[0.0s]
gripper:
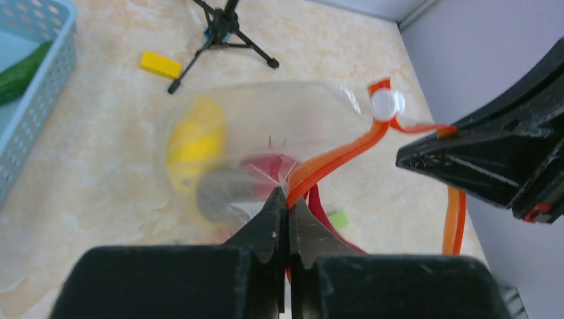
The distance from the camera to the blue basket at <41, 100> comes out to twenty-eight centimetres.
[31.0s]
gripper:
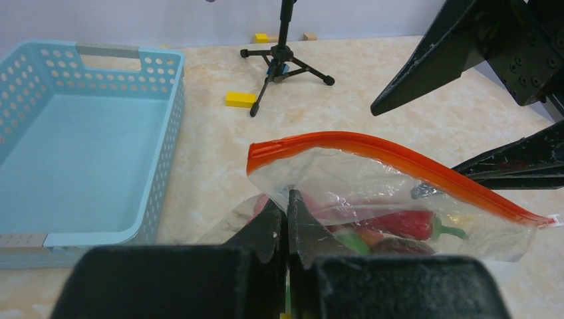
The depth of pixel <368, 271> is three centimetres.
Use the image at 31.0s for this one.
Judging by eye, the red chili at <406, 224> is fifteen centimetres from the camera.
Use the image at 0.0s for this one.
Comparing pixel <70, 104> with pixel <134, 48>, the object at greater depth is pixel <134, 48>.
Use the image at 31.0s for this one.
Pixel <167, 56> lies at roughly forty-one centimetres from the camera.
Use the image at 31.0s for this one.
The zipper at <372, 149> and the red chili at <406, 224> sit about five centimetres from each other.
